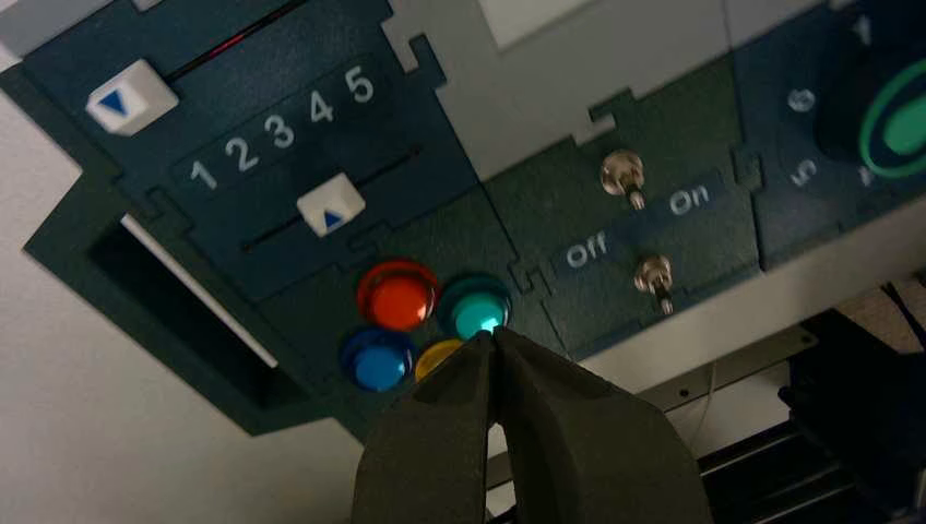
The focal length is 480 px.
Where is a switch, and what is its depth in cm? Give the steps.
Position in the image: (133, 98)
Opposite edges: (100, 123), (161, 79)
Size in pixels = √((161 - 100)² + (123 - 79)²) = 75 px
True size ≈ 2.0 cm
Distance = focal length × true size / size in pixels = 480 × 2.0 / 75 = 12.8 cm
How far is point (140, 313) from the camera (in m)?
0.18
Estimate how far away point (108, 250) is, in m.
0.17
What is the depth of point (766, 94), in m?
0.17
